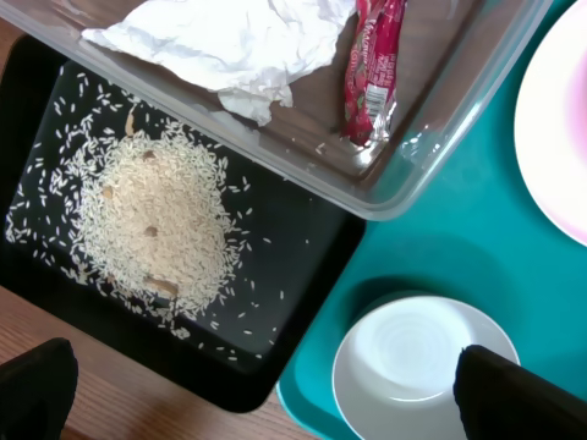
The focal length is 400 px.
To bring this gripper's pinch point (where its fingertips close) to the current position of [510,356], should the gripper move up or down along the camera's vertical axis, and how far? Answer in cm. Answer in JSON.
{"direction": "down", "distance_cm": 6.0}

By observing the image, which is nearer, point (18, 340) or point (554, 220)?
point (554, 220)

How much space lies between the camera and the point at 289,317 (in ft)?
1.042

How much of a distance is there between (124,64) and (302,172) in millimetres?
139

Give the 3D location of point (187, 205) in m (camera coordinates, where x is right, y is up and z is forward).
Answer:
(-0.083, 0.011, 0.308)

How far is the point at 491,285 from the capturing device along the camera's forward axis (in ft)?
0.994

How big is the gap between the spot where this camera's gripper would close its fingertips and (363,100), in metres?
0.189

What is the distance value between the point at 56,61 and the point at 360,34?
0.757 ft

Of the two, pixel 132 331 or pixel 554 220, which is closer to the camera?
pixel 554 220

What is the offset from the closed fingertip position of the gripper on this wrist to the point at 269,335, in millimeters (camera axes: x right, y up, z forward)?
(-13, -60, 227)

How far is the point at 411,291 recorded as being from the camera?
0.305 meters

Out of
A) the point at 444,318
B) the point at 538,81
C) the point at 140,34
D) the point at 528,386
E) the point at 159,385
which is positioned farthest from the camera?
the point at 159,385

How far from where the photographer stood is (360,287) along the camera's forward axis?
31.1 centimetres

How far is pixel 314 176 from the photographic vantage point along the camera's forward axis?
8.44 inches

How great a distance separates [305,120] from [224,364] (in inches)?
8.13

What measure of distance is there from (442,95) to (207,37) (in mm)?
148

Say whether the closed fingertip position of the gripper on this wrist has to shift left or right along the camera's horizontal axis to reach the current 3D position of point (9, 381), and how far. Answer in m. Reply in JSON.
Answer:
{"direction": "left", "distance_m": 0.045}

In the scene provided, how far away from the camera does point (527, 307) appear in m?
0.304

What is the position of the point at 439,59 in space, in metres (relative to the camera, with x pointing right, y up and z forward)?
(0.100, 0.111, 0.277)

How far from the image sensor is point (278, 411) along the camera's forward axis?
1.091 feet

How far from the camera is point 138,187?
1.012 ft

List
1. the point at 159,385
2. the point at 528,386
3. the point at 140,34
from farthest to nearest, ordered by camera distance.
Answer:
the point at 159,385 → the point at 140,34 → the point at 528,386

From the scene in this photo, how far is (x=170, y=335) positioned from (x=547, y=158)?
0.310 metres

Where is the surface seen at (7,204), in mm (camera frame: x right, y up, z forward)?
(-241, 13, 319)

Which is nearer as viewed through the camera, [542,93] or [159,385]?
[542,93]

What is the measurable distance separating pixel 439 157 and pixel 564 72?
0.143m

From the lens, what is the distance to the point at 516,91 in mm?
277
